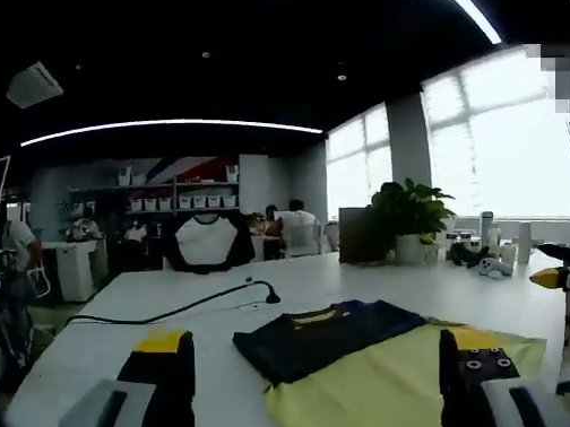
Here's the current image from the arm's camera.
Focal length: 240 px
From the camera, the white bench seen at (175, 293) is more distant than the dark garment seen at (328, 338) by 29 cm.
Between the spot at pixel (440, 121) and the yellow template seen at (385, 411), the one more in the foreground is the yellow template seen at (385, 411).
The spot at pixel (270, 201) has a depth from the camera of 549 cm.
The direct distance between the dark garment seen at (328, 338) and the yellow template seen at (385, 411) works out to 19 cm.
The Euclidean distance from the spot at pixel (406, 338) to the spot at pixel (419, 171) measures 272 cm.
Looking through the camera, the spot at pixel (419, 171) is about 252 cm away.
